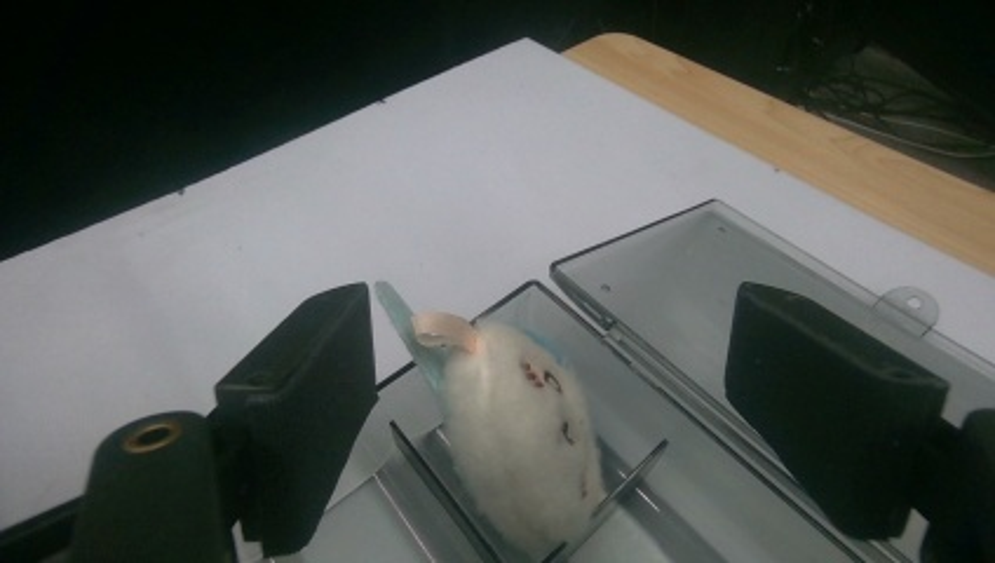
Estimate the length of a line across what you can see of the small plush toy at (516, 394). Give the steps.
Actual span ≈ 3.9 cm
Opposite edges: (445, 427), (571, 370)
Span in the image = √((571 − 445)² + (427 − 370)²) = 138 px
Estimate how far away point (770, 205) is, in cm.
26.3
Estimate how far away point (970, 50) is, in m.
1.401
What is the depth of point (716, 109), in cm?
35.8
